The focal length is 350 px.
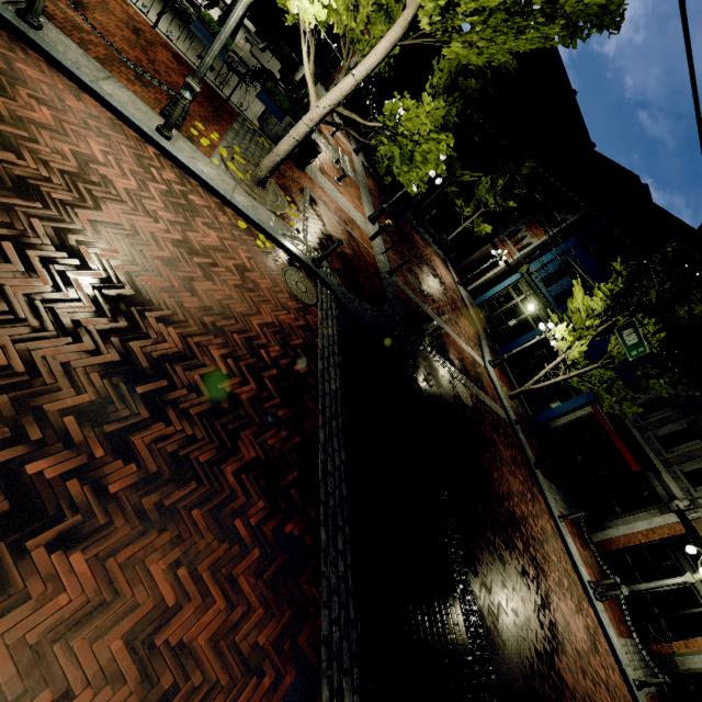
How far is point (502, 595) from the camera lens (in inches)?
277

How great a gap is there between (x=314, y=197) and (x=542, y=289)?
1796cm

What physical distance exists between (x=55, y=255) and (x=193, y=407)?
2.16m

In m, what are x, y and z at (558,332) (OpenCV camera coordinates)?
(9.59, -0.83, 16.19)

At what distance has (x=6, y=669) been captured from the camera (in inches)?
83.6

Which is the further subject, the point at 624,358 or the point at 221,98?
the point at 624,358

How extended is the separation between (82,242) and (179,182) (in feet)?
8.75

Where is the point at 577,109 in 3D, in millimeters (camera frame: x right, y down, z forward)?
(17827, -19035, 27625)

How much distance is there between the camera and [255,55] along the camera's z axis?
11.3m

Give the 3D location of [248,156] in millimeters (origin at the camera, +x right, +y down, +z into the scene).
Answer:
(-2516, -4776, 8609)

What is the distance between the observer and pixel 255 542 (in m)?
3.72

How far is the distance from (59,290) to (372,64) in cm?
630

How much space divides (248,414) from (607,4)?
8279 mm

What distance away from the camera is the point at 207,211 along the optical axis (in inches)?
249

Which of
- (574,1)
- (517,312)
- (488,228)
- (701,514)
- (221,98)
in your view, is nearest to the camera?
(574,1)

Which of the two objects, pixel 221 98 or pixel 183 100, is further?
pixel 221 98

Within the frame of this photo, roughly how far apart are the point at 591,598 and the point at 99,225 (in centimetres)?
1523

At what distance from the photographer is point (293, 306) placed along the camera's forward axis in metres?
6.80

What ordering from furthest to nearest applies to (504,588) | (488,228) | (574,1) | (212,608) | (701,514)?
(488,228) > (701,514) > (504,588) > (574,1) > (212,608)

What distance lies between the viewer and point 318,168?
13047mm

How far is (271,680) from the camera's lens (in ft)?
10.4

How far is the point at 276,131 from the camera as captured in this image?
33.3 ft

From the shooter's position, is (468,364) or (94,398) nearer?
(94,398)
